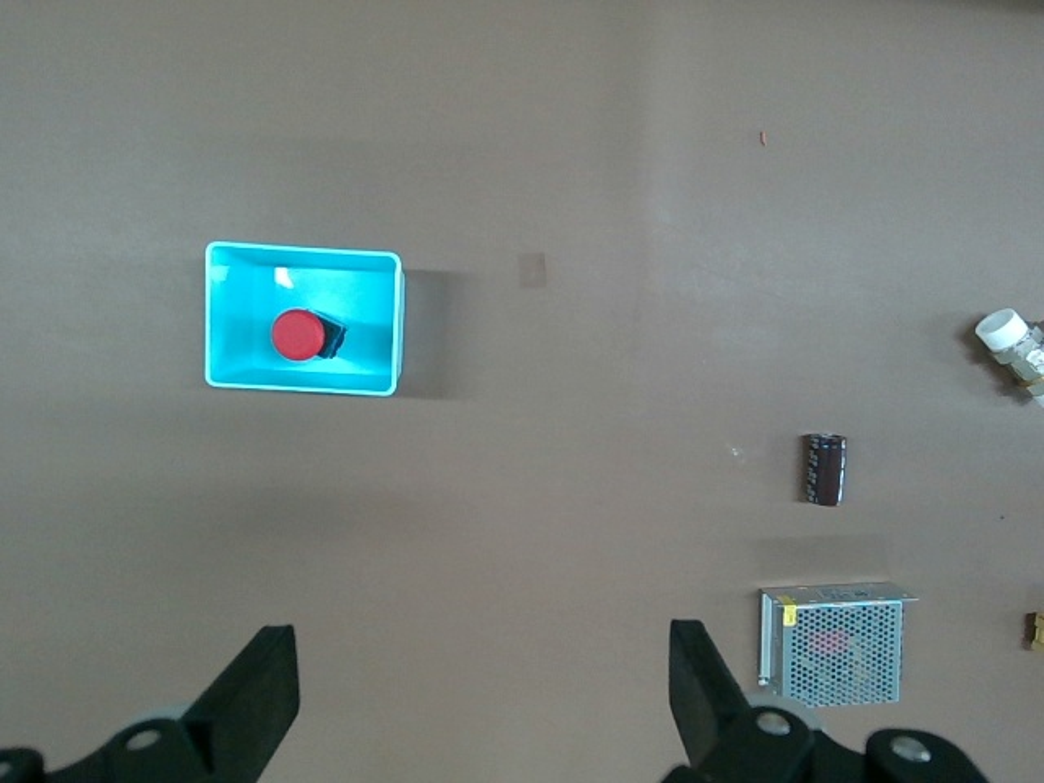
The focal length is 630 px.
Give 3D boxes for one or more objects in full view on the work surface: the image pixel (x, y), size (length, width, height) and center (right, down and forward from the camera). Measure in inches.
clear bottle white cap: [1000, 330]; [1.3, 1.1, 1.2]; [16.5, -2.2, 21.8] in
black cylindrical capacitor: [826, 452]; [2.4, 1.0, 1.0]; [10.7, 2.7, 22.2] in

